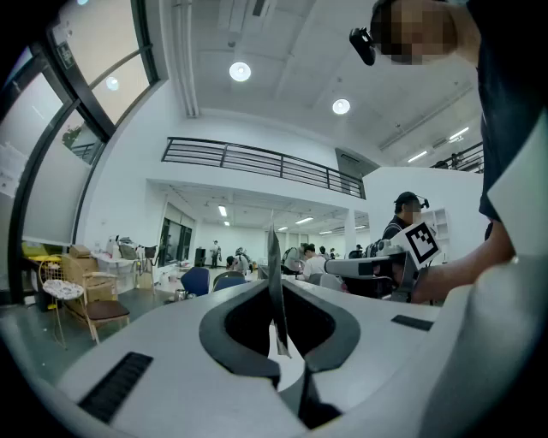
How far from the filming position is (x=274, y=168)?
364.4 cm

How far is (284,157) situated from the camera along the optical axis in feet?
12.583

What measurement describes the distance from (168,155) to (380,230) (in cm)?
663.1

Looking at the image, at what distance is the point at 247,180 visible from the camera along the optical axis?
3070mm

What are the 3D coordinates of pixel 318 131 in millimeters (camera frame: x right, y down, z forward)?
(1734, -3345, 4326)

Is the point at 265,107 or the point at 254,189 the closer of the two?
the point at 254,189

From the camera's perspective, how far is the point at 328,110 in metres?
3.926

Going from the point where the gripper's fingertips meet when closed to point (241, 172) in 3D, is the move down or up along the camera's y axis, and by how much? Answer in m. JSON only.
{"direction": "up", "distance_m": 1.171}

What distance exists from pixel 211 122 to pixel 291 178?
125.93 inches

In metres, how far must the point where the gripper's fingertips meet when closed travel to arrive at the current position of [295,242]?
7.208

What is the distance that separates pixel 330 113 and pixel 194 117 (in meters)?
4.956

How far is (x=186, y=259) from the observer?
5.996 meters

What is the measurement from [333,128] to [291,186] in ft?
12.023

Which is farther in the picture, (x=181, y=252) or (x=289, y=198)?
(x=181, y=252)

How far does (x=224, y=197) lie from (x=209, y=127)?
2.351m

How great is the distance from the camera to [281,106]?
12.243 feet

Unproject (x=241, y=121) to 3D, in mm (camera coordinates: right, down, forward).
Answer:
(-1133, -3273, 3763)

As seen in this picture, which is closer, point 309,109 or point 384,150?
point 309,109

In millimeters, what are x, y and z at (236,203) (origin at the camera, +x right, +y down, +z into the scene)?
(-1324, -501, 4451)

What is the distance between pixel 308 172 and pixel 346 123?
344.1cm

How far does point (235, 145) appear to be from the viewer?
3.320m

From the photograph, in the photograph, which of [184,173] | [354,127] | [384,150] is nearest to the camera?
[184,173]

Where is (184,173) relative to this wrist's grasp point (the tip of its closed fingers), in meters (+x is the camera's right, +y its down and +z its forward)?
(-2.143, -1.106, 2.523)

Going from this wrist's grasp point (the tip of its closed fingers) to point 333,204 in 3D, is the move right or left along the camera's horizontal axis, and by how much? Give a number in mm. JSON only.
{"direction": "right", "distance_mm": 1784}

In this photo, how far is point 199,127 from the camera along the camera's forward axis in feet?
10.559

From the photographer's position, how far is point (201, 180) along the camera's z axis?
2739 millimetres

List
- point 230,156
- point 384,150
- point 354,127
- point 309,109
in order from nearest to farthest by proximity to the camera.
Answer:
point 230,156 < point 309,109 < point 354,127 < point 384,150
